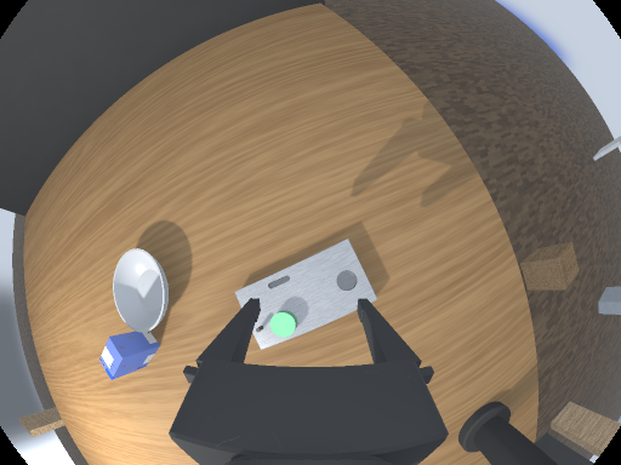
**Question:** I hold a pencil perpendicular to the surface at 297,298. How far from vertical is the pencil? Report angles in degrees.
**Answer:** 0

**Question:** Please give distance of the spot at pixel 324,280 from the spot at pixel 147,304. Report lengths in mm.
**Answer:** 260

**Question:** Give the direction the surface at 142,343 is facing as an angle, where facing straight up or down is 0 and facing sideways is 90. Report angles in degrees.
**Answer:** 90

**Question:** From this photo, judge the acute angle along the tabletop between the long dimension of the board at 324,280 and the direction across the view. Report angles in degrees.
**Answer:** 25

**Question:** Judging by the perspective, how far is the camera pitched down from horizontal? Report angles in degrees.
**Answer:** 78

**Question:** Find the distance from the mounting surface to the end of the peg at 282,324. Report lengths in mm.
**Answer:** 13

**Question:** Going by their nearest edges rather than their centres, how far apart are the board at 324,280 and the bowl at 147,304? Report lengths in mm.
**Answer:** 92

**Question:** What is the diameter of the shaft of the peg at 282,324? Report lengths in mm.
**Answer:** 26

